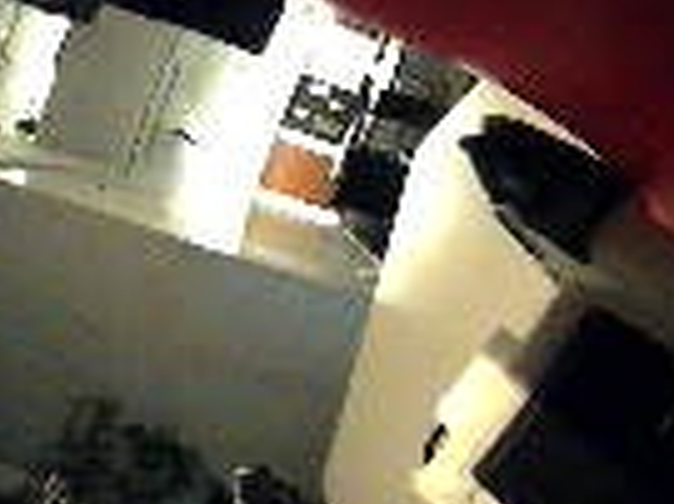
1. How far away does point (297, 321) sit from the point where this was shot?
about 183.1 centimeters
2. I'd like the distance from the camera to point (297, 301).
about 182.0 centimeters
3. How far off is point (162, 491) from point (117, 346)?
about 86.4 centimeters
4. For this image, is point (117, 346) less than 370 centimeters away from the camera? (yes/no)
yes
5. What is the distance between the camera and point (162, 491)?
about 176.5 centimeters
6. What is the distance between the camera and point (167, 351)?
about 175.2 centimeters
